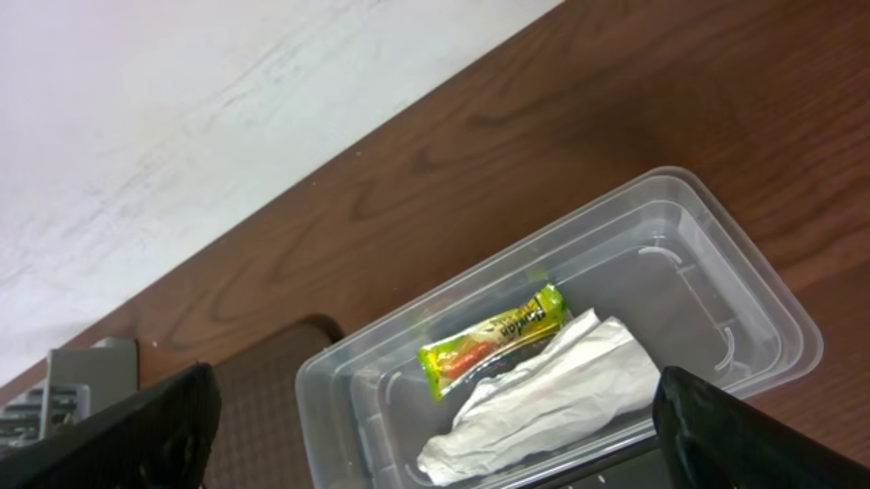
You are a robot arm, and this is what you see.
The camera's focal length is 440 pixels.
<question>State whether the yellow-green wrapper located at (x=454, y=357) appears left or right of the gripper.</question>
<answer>It's right for the yellow-green wrapper.</answer>
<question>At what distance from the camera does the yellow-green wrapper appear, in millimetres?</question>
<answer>It's 366 mm away.</answer>
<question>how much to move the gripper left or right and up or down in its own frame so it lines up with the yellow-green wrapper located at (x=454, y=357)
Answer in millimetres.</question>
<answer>Move the gripper 18 mm to the right and 168 mm down.</answer>
